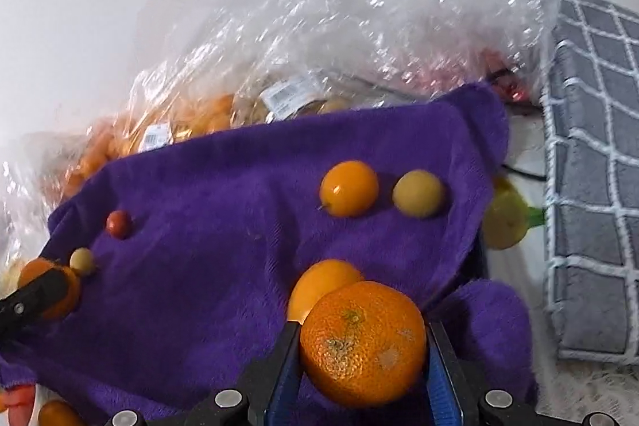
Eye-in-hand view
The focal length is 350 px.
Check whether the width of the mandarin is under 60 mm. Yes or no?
yes
